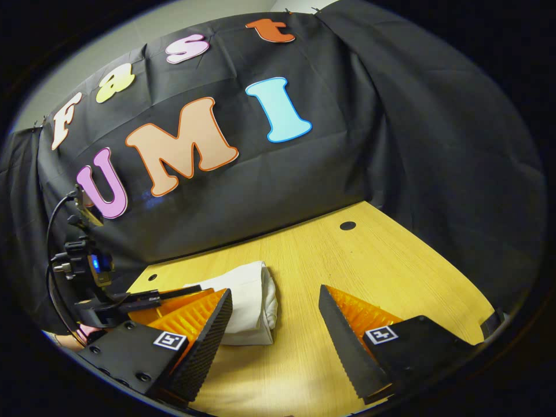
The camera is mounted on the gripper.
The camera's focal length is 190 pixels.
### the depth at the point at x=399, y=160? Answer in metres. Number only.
0.647

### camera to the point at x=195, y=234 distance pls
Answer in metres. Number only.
0.660

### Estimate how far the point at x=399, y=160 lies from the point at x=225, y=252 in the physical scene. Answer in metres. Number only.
0.843

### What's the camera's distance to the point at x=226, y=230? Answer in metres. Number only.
0.675

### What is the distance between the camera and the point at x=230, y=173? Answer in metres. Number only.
0.597

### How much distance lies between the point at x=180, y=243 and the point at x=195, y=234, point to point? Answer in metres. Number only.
0.092

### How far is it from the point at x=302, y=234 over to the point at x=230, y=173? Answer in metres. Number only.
0.340

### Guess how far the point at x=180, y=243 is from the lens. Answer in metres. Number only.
0.668

